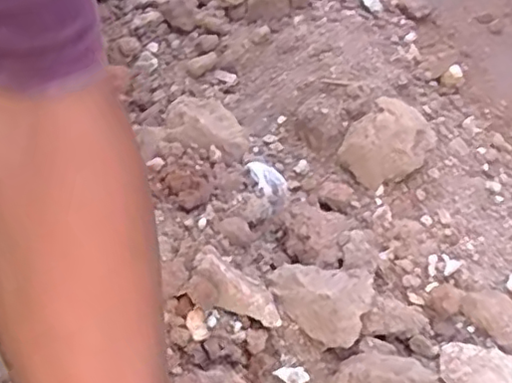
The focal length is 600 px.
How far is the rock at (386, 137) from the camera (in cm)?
73.4
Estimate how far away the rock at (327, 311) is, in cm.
60.6
